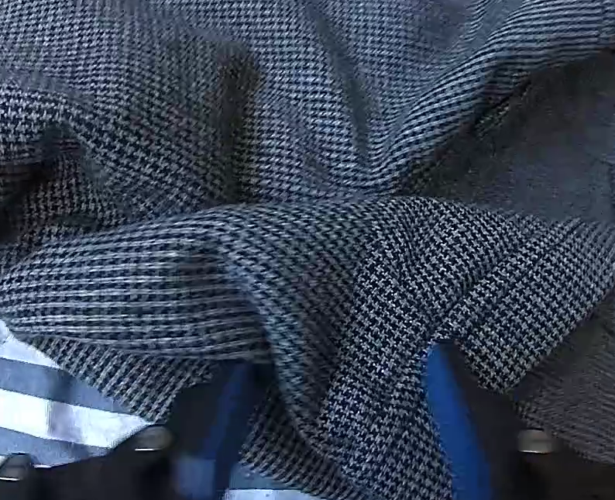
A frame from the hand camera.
Q1. depth of pixel (420, 354)
Tell me briefly.
A1. 11.5 centimeters from the camera.

Q2. Judge whether pixel (272, 232) lies more than 23 centimeters away from the camera. Write 1 for yes and 0 for no.
A2. 0

Q3. Measure pixel (168, 281) to pixel (420, 354), straight line. Tell me briefly.
A3. Somewhere around 6.3 centimeters.

